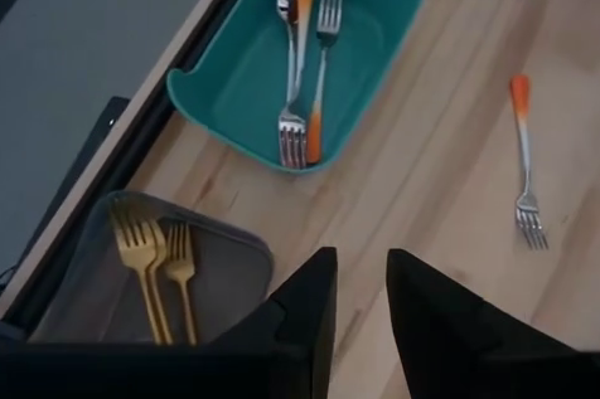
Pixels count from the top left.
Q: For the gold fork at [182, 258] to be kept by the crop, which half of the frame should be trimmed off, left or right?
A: right
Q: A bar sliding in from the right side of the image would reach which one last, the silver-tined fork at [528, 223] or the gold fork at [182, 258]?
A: the gold fork
